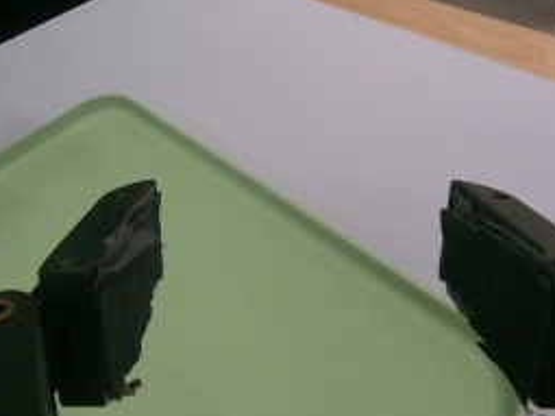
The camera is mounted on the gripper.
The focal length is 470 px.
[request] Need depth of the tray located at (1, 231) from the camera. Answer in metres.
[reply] 0.330
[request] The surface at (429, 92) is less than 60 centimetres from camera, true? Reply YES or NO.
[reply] YES
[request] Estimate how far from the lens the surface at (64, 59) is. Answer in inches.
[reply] 18.6
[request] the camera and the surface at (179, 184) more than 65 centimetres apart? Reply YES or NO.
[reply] NO
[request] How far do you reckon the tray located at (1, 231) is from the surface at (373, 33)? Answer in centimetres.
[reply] 36.1
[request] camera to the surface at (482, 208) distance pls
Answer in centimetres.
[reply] 8.9
